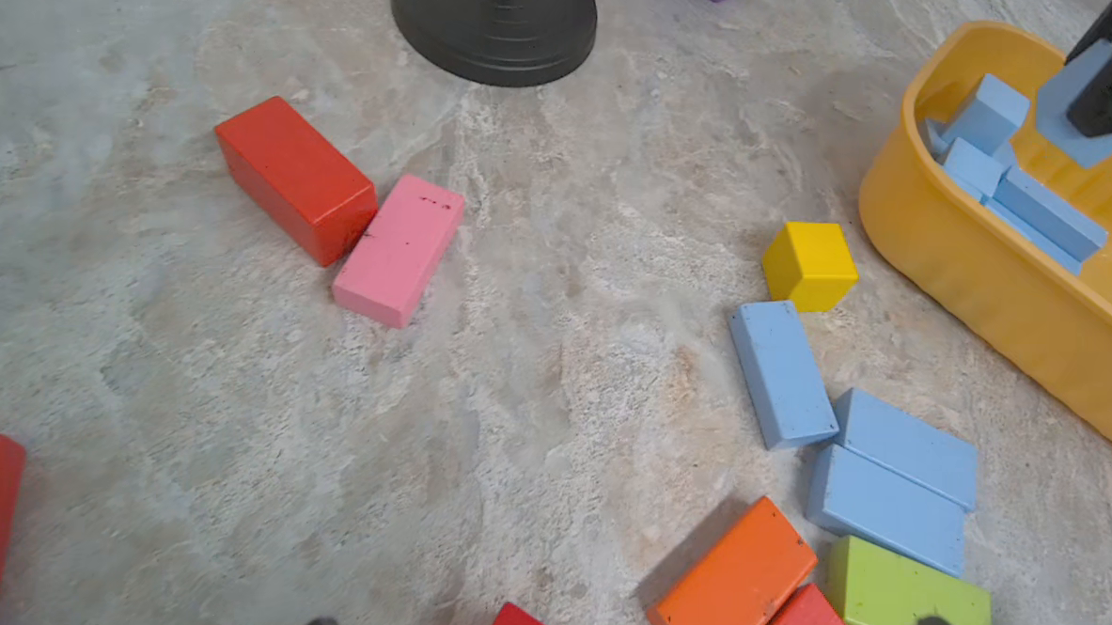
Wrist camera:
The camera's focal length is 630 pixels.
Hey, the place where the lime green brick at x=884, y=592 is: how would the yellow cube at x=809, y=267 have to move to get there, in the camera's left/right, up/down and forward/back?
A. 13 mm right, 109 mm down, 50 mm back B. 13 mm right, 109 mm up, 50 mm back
A.
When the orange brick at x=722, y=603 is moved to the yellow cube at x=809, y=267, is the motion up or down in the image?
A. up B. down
A.
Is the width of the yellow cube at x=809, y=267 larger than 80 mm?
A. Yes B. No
B.
